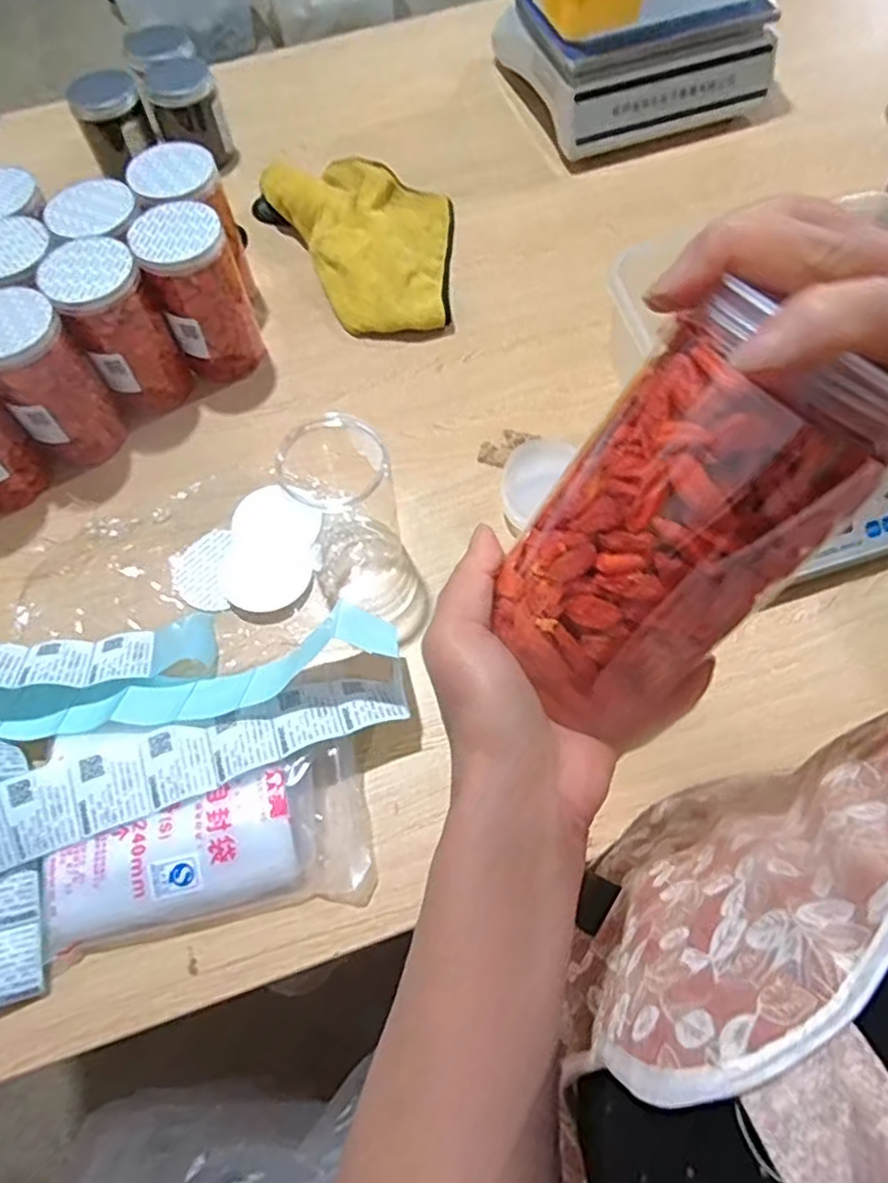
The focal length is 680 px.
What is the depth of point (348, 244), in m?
0.778
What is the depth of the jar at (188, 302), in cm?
68.9
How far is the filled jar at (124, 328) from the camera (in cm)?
66.8
